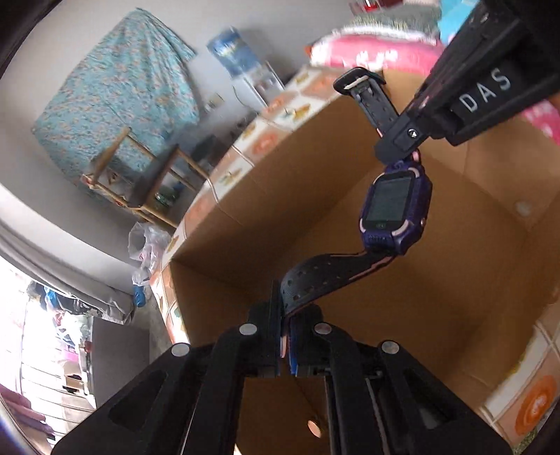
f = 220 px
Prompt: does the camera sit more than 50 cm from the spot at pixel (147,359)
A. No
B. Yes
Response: B

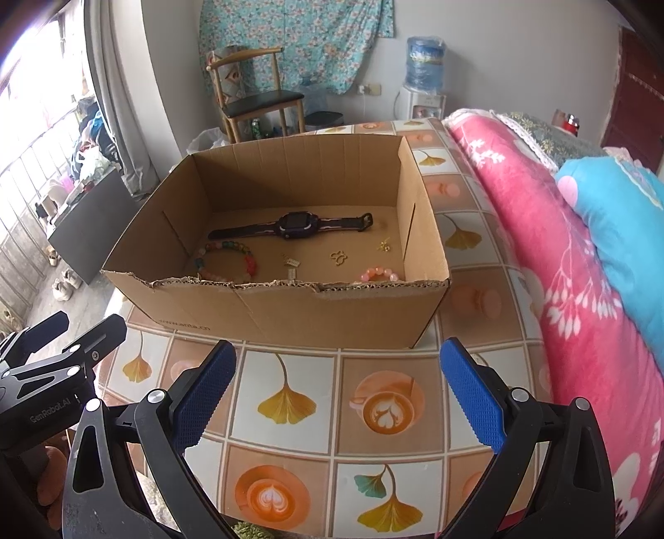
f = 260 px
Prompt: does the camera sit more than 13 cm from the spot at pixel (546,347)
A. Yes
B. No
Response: A

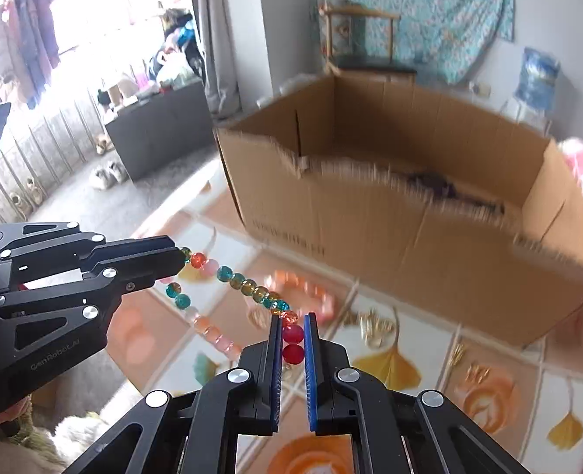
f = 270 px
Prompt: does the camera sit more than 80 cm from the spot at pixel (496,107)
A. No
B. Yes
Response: B

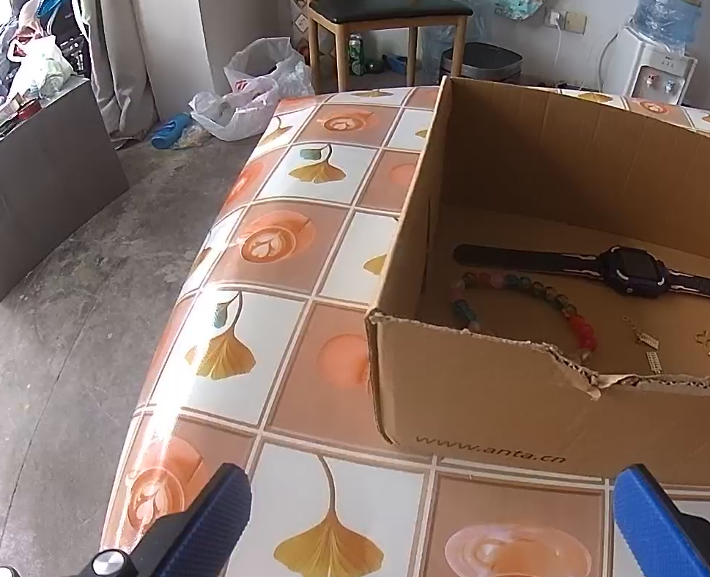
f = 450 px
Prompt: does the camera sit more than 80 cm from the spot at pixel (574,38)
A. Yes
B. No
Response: A

